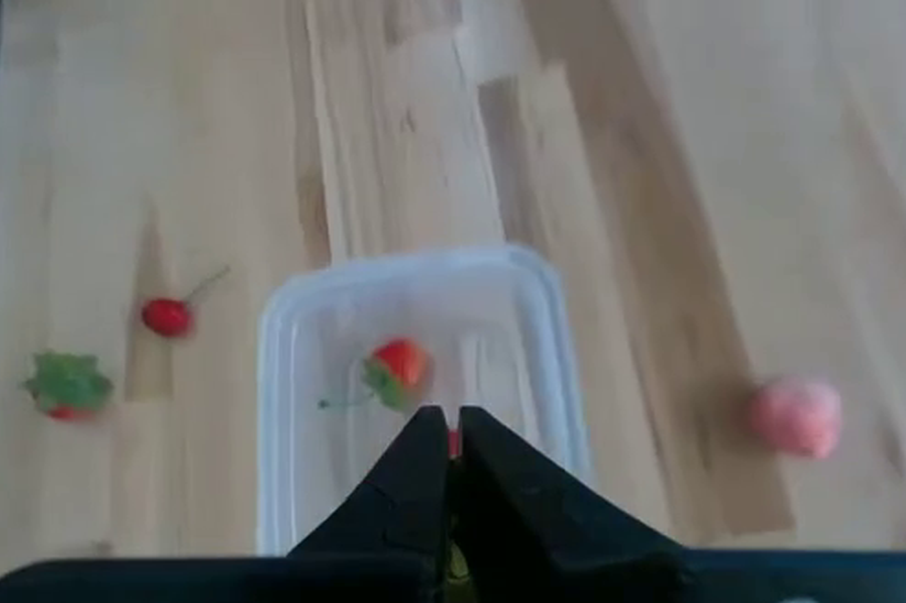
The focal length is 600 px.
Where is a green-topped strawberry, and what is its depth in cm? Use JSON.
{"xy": [68, 387], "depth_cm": 30.7}
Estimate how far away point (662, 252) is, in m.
0.266
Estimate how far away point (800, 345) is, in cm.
24.3
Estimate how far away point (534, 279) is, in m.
0.225
